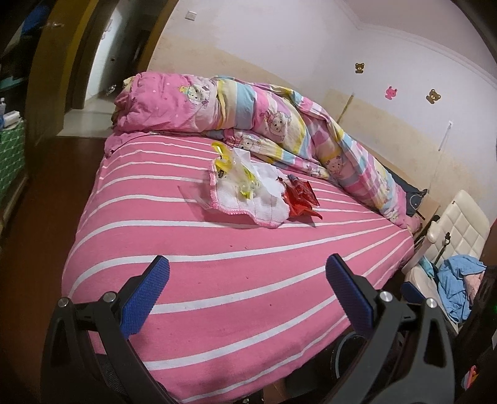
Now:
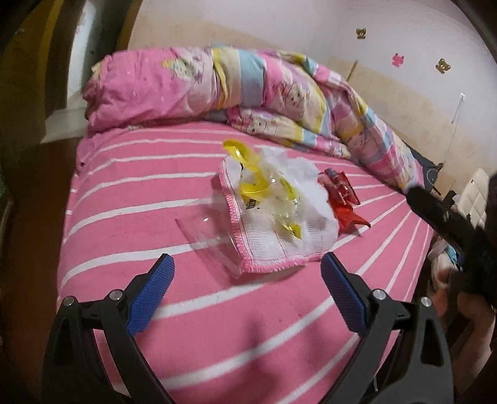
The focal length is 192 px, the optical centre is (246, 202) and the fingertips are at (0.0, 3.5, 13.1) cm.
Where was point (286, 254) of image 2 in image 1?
[240, 207]
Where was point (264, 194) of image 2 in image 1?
[229, 168]
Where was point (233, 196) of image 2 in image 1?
[214, 174]
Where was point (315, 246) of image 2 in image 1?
[266, 215]
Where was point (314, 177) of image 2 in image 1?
[275, 176]
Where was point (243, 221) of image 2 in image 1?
[216, 185]
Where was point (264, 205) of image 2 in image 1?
[229, 176]
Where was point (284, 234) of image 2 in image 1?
[241, 197]
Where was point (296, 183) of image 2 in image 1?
[257, 175]
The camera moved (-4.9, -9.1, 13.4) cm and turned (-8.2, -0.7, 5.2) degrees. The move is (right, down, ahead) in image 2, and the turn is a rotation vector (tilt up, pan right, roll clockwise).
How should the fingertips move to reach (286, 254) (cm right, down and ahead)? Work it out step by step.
In image 1: (240, 207)
Lens distortion: small
Without the rotation = (240, 207) rotated by (8.2, 0.7, -5.2) degrees = (242, 180)
Disparity in y = 180 - 254 = -74 px
Pixels from centre = 180 - 202 = -22 px
Depth = (focal length × move down - pixels from centre × move ahead) / disparity = (192 × (-9.1) - (-22) × 13.4) / (-74) = (-1747.2 - (-294.8)) / (-74) = -1452.4 / (-74) = 19.6 cm
Right of the camera ≈ 4.3 cm
Down from the camera ≈ 5.5 cm
From the fingertips = (right, down, depth) - fingertips = (4.3, 5.5, 19.6) - (0.0, 3.5, 13.1) = (4.3, 2.0, 6.5) cm
Between the fingers? no
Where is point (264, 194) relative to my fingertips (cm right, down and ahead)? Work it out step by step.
In image 1: (229, 168)
Lens distortion: small
Without the rotation = (229, 168) rotated by (8.2, 0.7, -5.2) degrees = (226, 140)
Disparity in y = 140 - 194 = -54 px
Pixels from centre = 140 - 202 = -62 px
Depth = (focal length × move down - pixels from centre × move ahead) / disparity = (192 × (-9.1) - (-62) × 13.4) / (-54) = (-1747.2 - (-830.8)) / (-54) = -916.4 / (-54) = 17.0 cm
Right of the camera = (x - centre x) × depth / focal length = (264 - 246) × 17.0 / 192 = 1.6 cm
Down from the camera = (y - centre y) × depth / focal length = (194 - 202) × 17.0 / 192 = -0.7 cm
From the fingertips = (right, down, depth) - fingertips = (1.6, -0.7, 17.0) - (0.0, 3.5, 13.1) = (1.6, -4.2, 3.9) cm
Between the fingers? no
